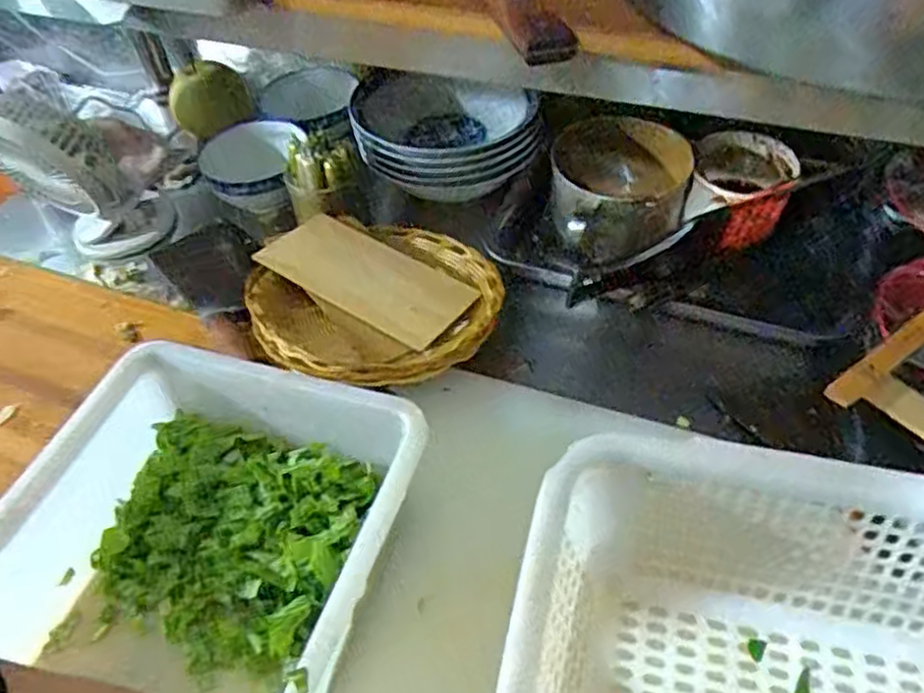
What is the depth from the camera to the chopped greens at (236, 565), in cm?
54.2
